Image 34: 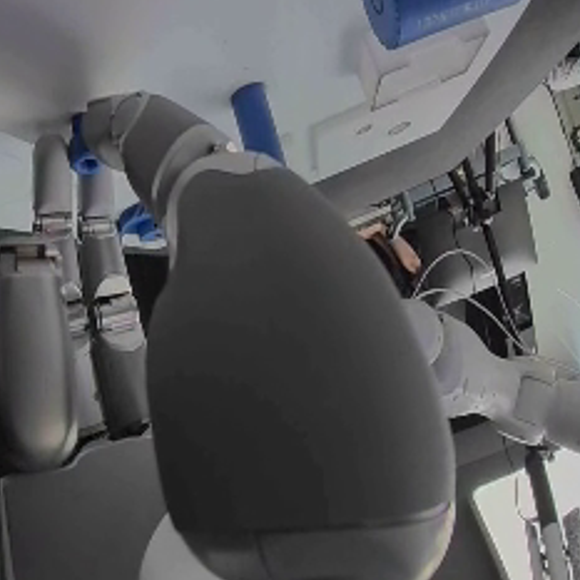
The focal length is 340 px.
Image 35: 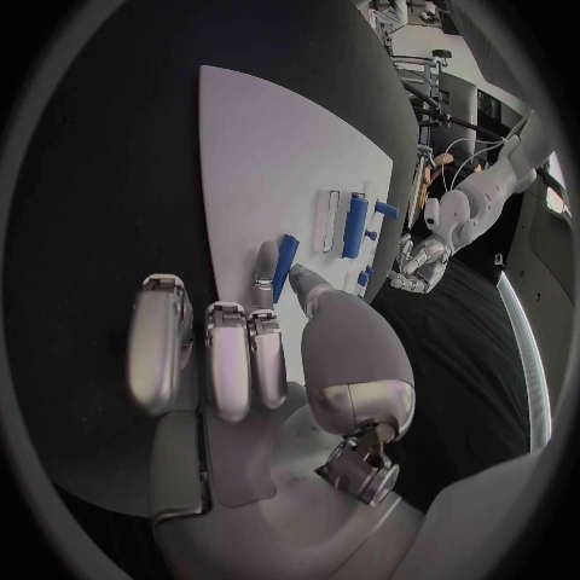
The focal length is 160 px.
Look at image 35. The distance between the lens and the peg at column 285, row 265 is 0.14 metres.
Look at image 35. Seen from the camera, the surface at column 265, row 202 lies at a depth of 0.12 metres.
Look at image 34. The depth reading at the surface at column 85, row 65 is 0.09 metres.
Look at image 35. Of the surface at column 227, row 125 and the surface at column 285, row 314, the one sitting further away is the surface at column 285, row 314.
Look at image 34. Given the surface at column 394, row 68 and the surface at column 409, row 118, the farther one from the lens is the surface at column 409, row 118.
